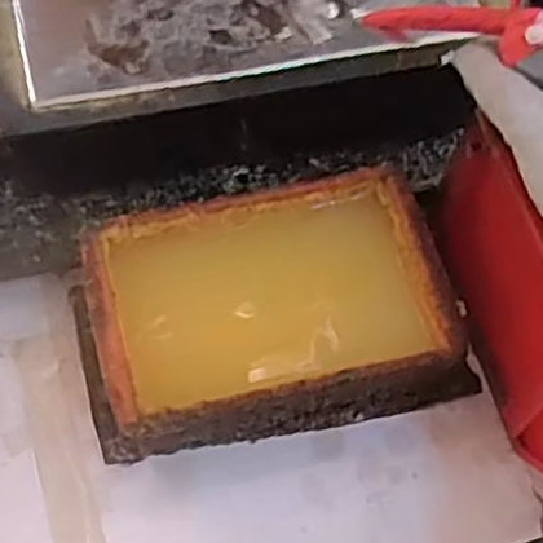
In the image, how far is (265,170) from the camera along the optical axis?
0.610 metres

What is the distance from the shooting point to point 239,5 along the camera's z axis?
0.576 m

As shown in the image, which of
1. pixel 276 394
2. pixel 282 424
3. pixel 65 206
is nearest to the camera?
pixel 276 394

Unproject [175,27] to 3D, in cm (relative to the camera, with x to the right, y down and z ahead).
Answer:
(-6.1, -15.4, 56.3)

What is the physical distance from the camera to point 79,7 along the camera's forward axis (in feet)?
1.853

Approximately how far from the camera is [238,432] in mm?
513

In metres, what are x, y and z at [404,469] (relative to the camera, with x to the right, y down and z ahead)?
(0.079, 0.118, 0.515)

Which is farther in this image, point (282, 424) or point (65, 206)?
point (65, 206)

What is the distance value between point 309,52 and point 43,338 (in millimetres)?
246

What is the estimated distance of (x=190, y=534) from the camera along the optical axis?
0.497 m

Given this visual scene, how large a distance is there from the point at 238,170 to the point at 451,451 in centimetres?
23.9

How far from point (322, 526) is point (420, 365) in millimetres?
112

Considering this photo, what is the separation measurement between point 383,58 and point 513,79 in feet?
0.404

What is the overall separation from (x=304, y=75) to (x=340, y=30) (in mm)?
43

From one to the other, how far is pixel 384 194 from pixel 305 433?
0.155 metres

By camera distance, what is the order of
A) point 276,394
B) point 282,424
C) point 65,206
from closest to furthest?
point 276,394 → point 282,424 → point 65,206

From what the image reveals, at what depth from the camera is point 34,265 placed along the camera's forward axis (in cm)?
56.4

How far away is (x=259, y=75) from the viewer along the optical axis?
0.550 m

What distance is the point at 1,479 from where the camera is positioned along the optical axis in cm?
50.1

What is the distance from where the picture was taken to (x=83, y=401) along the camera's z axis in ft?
1.717

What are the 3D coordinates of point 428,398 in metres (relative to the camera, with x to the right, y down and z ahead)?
(0.097, 0.079, 0.536)

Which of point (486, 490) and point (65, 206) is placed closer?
point (486, 490)

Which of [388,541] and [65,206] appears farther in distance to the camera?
[65,206]
